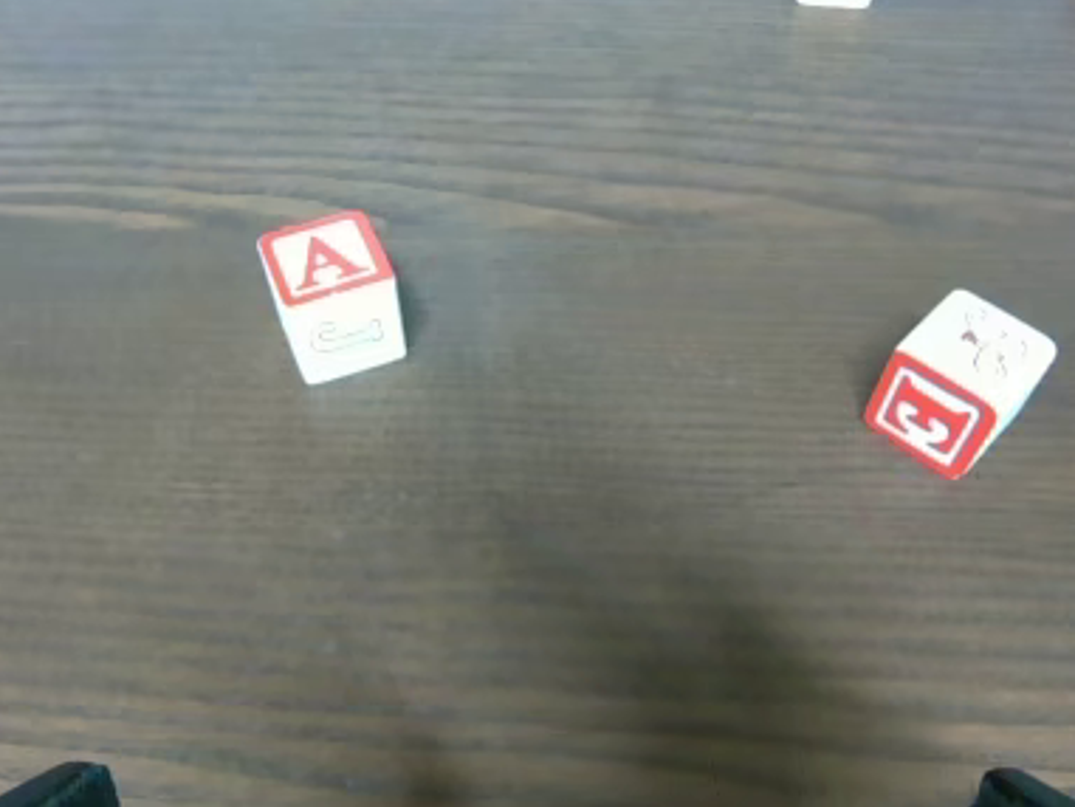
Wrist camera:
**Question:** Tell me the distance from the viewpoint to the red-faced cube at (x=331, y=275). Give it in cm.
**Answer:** 23.5 centimetres

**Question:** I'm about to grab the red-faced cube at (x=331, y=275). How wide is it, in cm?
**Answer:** 3.0 centimetres

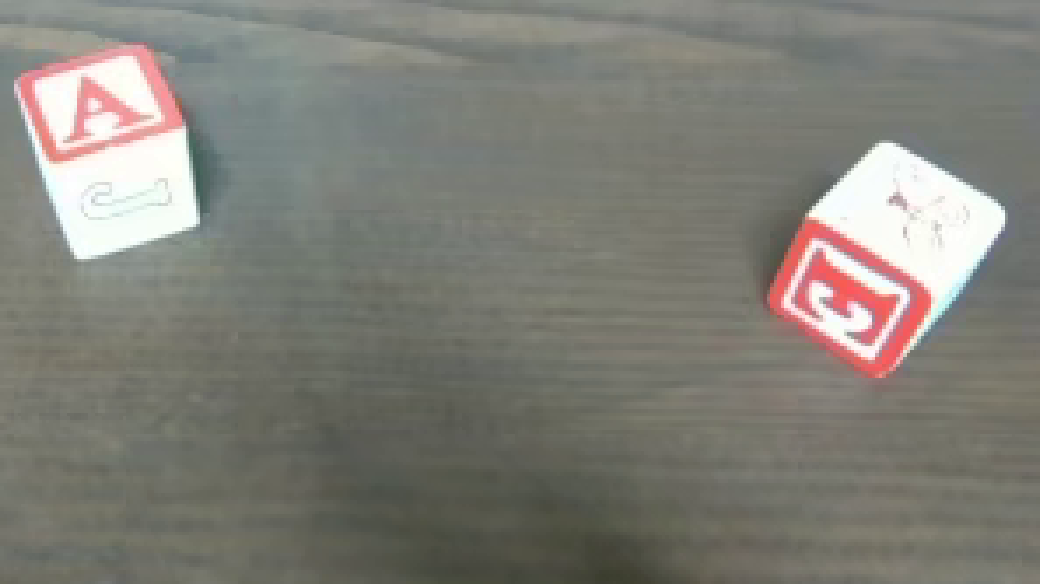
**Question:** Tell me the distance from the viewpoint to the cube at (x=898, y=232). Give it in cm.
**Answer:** 22.1 centimetres

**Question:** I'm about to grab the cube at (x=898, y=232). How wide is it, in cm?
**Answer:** 3.0 centimetres

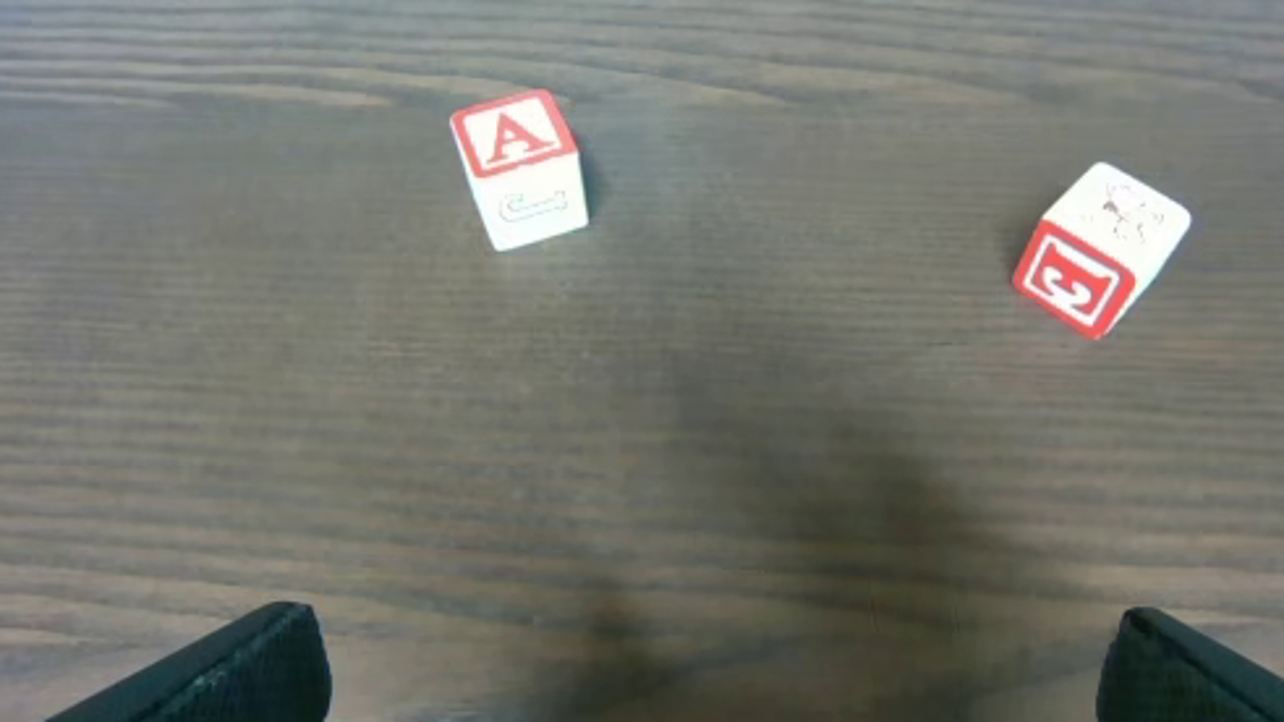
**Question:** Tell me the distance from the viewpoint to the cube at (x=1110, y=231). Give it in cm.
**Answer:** 22.1 centimetres

